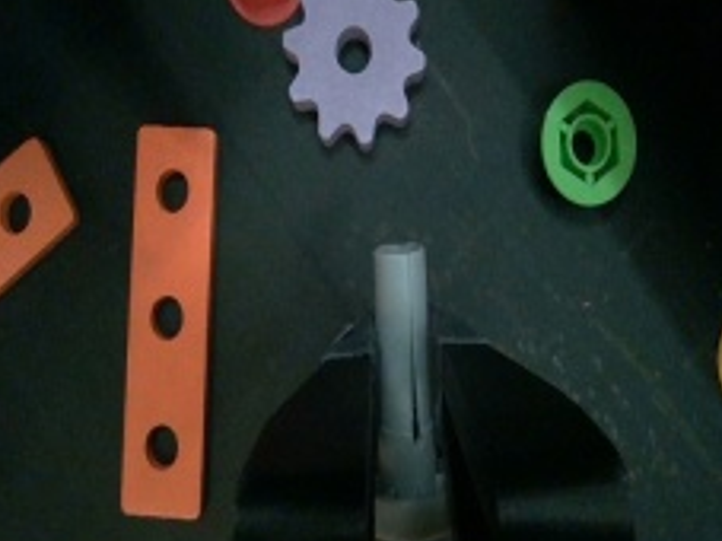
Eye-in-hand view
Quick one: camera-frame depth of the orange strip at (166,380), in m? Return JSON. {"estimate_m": 0.188}
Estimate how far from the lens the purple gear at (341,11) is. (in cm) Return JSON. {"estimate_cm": 18.8}
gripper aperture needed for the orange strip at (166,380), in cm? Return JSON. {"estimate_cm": 3.0}
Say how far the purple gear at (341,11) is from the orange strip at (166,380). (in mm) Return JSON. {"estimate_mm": 123}
